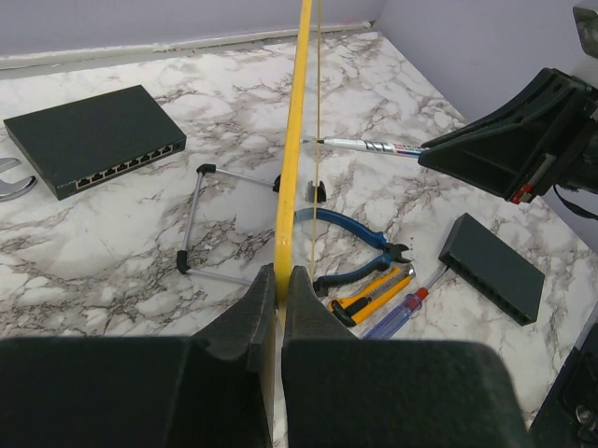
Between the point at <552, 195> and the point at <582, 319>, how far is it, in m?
0.255m
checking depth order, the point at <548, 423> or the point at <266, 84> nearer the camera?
the point at <548, 423>
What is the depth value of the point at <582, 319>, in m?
0.588m
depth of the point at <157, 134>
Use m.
0.442m
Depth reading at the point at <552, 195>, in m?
0.720m
